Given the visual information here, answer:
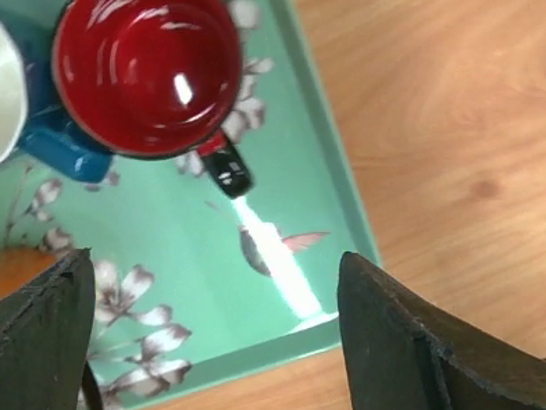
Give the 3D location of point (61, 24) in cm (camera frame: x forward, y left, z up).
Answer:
(26.1, 9.5, 8.1)

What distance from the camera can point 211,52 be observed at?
342 mm

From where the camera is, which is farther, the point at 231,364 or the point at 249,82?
the point at 231,364

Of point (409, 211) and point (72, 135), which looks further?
point (409, 211)

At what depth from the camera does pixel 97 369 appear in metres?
0.39

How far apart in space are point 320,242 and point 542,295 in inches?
5.48

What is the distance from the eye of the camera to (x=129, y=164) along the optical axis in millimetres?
361

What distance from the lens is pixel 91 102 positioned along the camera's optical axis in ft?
0.95

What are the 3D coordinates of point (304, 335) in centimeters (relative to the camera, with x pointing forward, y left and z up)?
(37.9, -1.9, -8.1)

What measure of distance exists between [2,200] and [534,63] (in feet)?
1.08

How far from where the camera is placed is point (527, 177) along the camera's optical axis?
366mm

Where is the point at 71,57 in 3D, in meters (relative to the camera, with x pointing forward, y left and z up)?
(0.282, 0.098, 0.071)

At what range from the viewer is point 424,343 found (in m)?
0.09

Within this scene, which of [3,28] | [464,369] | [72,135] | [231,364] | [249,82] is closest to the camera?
[464,369]

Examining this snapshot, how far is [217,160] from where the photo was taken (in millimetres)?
284

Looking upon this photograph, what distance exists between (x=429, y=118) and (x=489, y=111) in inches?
1.34

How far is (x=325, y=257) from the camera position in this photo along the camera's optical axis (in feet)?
1.23

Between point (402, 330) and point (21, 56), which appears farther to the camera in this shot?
point (21, 56)

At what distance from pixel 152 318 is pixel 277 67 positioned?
17.5 cm

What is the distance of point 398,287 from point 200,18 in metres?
0.25

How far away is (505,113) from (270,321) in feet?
0.61

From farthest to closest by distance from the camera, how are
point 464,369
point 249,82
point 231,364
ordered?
1. point 231,364
2. point 249,82
3. point 464,369

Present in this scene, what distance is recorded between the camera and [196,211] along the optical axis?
367 mm
